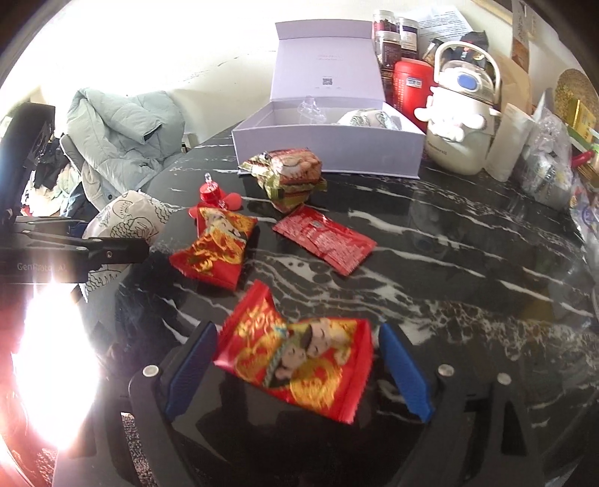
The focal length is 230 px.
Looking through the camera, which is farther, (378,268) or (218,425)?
(378,268)

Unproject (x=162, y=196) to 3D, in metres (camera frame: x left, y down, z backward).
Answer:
(0.181, -0.083, -0.261)

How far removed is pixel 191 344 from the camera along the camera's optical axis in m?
0.086

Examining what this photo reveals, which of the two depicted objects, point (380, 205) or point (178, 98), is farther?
point (178, 98)

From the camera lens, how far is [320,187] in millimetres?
207

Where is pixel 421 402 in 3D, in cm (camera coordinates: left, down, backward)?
(-4.4, 5.1, -6.1)

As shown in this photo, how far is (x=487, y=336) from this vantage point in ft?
0.361

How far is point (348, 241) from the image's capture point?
6.56 inches

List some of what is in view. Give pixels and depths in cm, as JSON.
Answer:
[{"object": "green-gold packet", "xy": [288, 176], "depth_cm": 16.8}, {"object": "black marble table", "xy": [468, 240], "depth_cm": 17.0}, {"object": "open white box", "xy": [330, 150], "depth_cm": 23.5}, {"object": "cream kettle", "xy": [461, 150], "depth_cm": 21.7}, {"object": "flat red sachet", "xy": [326, 240], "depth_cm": 16.9}, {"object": "red snack packet", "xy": [217, 247], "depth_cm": 15.2}]

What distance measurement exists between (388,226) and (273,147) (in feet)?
0.504

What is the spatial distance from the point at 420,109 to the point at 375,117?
0.074 m

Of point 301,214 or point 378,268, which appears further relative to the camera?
point 301,214

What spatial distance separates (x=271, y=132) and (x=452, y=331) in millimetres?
251

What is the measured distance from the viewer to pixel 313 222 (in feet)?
0.603

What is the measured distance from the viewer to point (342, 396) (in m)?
0.086

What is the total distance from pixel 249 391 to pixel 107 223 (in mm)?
152

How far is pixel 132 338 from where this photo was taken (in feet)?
0.426

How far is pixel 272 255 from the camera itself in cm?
17.5
